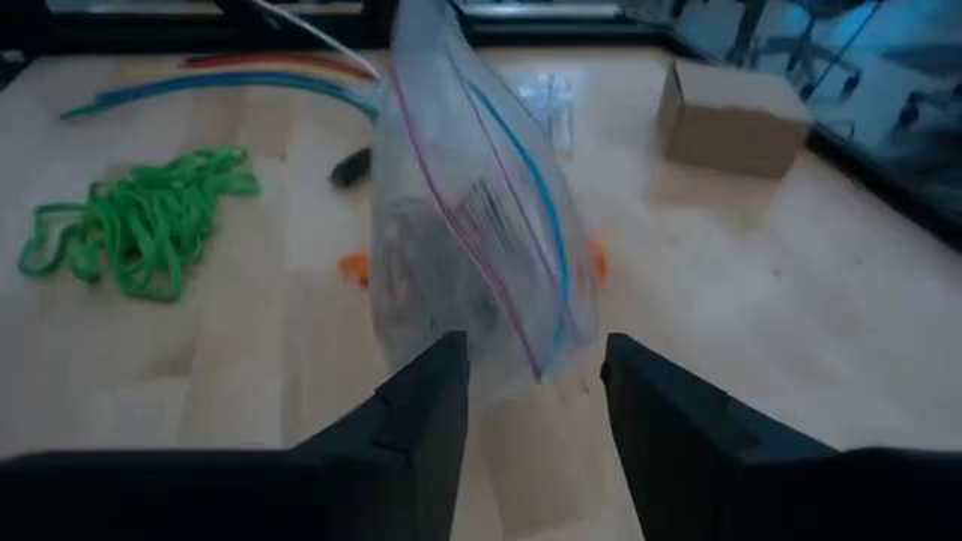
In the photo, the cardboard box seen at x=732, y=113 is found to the right of the gripper.
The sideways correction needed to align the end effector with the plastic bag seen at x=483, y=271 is 1 cm left.
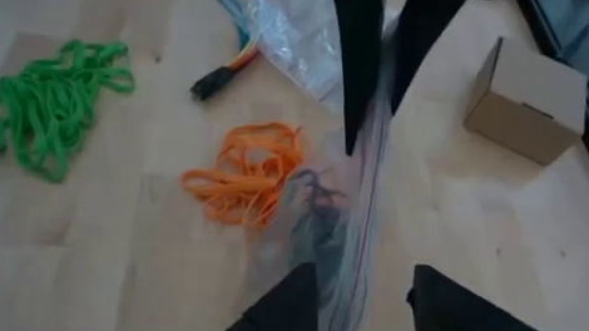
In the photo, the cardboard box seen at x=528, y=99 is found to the right of the gripper.
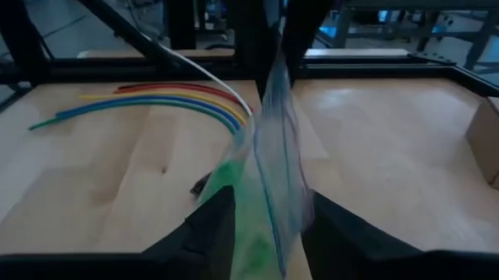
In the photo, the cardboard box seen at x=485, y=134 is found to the right of the gripper.
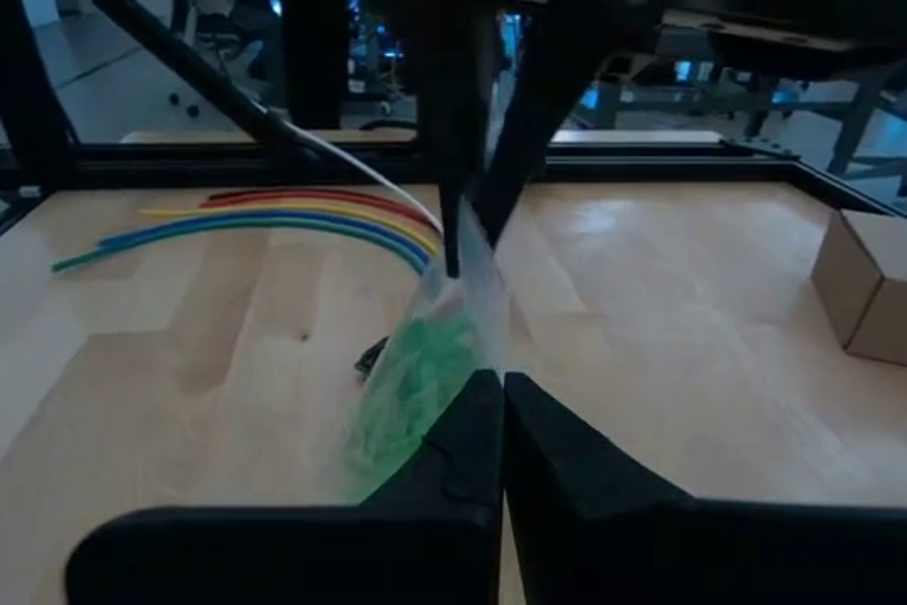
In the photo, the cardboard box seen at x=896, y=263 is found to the right of the gripper.
